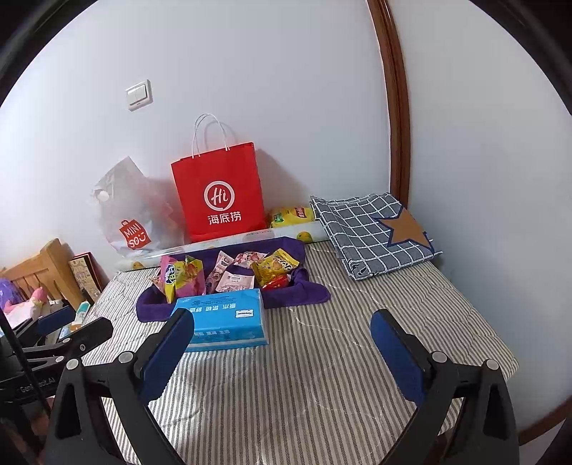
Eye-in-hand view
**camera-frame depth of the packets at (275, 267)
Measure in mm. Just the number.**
413

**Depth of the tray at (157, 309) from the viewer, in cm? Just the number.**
36.8

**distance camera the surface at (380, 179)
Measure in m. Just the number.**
0.684

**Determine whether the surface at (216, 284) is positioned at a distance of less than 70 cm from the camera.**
Yes.

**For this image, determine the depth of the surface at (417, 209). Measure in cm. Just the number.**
61.6

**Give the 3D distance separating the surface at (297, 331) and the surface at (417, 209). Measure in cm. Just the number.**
56.6

